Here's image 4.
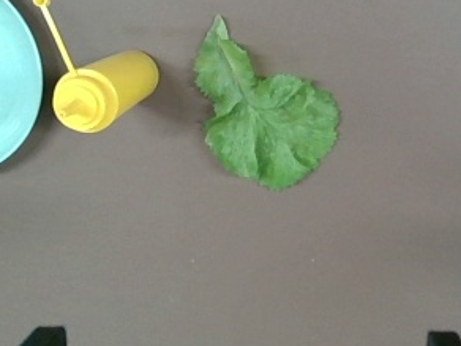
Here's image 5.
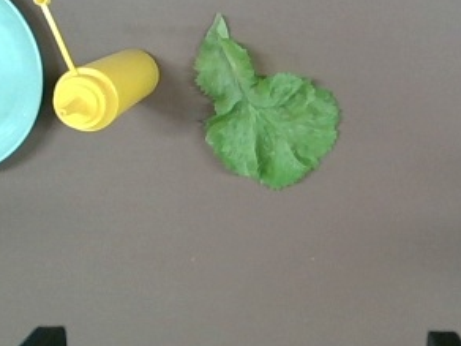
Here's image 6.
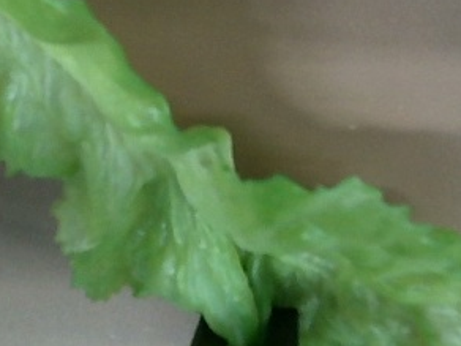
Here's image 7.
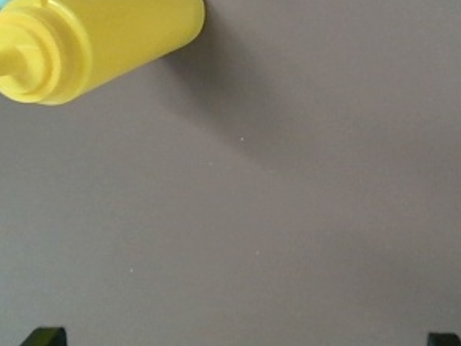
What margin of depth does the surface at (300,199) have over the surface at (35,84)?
Approximately 14.8 cm
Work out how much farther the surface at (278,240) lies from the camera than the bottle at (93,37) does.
Approximately 15.4 cm
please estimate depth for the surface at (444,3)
Approximately 32.5 cm
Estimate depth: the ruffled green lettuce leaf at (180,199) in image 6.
Approximately 13.2 cm
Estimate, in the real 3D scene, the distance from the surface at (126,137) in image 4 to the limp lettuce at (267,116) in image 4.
Approximately 14.0 cm
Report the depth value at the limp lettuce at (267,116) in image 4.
Approximately 56.9 cm
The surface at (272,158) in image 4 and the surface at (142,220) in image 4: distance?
Approximately 14.7 cm
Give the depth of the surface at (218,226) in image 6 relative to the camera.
Approximately 13.0 cm
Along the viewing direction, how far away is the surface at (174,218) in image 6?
Approximately 13.4 cm
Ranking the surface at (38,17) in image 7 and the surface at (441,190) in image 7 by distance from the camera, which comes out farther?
The surface at (441,190) in image 7
